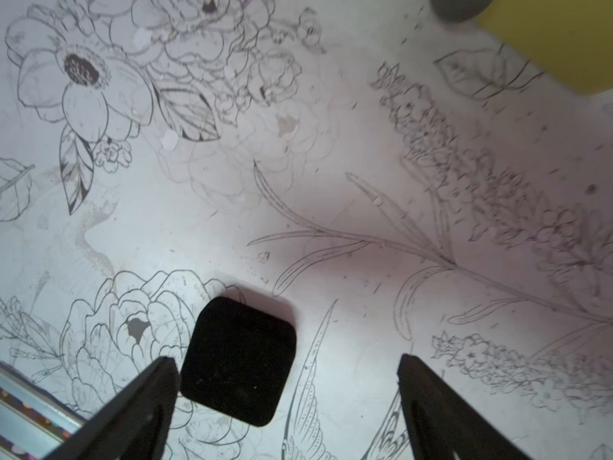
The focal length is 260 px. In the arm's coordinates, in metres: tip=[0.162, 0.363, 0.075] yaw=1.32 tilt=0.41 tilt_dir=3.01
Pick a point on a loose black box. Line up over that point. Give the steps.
Loose black box: at (240, 363)
Where the gripper would land: (295, 306)
Gap right in the picture ≈ -0.029 m
Gap up in the picture ≈ -0.023 m
Picture right, in the arm's axes = (cos(yaw), sin(yaw)) = (cos(1.32), sin(1.32)) = (0.248, 0.969)
Picture up, in the arm's axes = (-sin(yaw), cos(yaw)) = (-0.969, 0.248)
Move = gap right × picture right + gap up × picture up = -0.029 × (0.248, 0.969) + (-0.023) × (-0.969, 0.248) = (0.015, -0.034) m
New position = tip + move = (0.162, 0.363) + (0.015, -0.034) = (0.177, 0.329) m
Length of the move = √(0.015² + (-0.034)²) = 0.037 m
Lined up before moving (within 0.02 m)? 0.037 ≥ 0.02, so no
